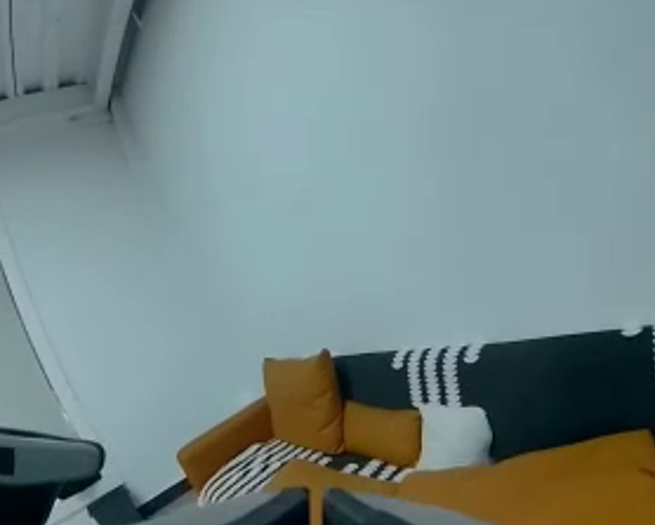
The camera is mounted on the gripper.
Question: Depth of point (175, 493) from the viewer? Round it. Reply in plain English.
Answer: Its depth is about 1.9 metres.

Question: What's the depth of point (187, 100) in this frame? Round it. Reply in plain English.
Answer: The camera is 1.6 metres from point (187, 100).

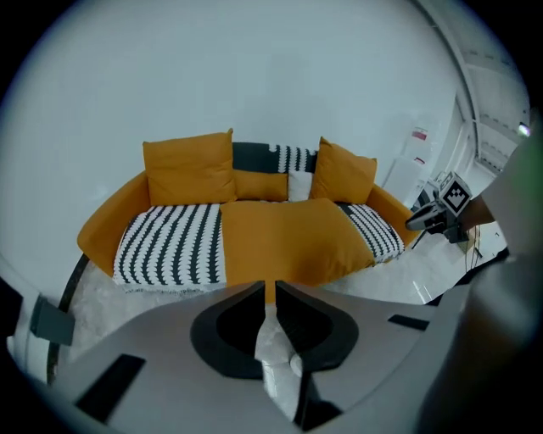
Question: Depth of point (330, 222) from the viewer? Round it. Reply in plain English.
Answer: Its depth is about 0.4 metres.

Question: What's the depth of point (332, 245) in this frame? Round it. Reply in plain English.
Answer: The camera is 0.4 metres from point (332, 245).

